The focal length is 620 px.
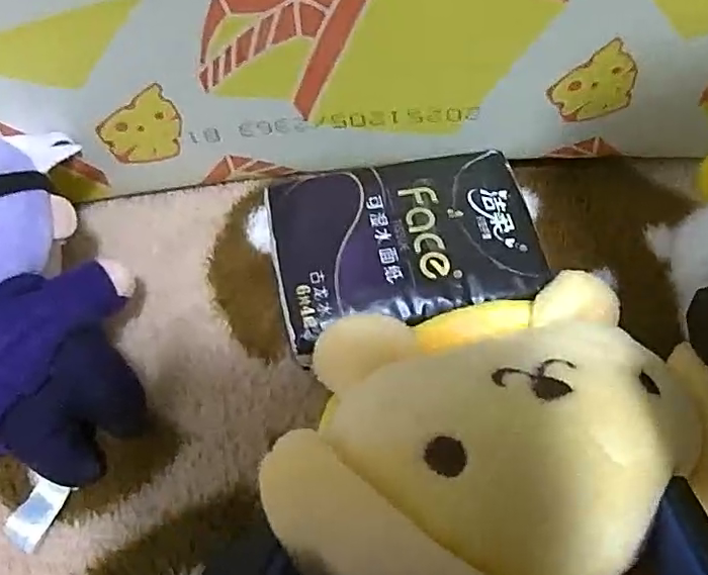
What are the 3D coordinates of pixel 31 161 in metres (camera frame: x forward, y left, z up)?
(0.157, 0.092, 0.036)

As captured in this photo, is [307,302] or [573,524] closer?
[573,524]

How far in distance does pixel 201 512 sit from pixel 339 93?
109mm

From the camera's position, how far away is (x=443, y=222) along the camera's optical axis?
5.85 inches

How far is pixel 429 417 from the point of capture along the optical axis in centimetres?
9.7

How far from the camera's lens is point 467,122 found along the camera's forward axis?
166 mm

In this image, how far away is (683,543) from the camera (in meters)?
0.081

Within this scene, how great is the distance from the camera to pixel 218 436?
14.5cm

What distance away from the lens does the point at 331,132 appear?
170 millimetres

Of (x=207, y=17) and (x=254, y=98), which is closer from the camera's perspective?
(x=207, y=17)

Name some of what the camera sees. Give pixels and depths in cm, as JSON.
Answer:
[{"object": "yellow bear", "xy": [496, 466], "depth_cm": 9.1}]

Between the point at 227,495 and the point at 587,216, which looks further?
the point at 587,216

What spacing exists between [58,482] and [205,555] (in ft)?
0.140

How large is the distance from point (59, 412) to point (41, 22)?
0.313 feet

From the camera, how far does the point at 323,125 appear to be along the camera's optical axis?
0.168 meters

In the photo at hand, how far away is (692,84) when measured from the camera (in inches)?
5.82

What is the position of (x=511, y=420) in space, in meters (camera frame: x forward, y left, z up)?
(0.095, -0.025, -0.021)

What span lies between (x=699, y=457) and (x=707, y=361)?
0.022 metres
